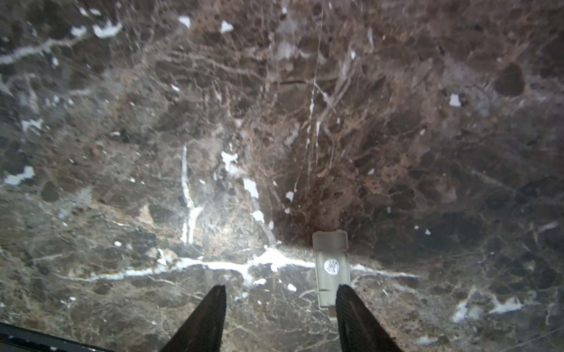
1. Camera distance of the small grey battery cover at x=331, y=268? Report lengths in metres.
0.140 metres.
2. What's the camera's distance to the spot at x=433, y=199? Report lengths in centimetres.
Approximately 12.9 centimetres.
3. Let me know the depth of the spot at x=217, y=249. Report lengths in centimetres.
It's 15.1 centimetres away.
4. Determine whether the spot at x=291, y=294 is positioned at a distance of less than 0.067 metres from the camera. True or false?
False
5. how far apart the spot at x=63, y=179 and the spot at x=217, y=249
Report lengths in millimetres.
Approximately 135 millimetres.
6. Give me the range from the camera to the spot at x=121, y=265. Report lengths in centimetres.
The spot at x=121, y=265 sits about 16.3 centimetres away.
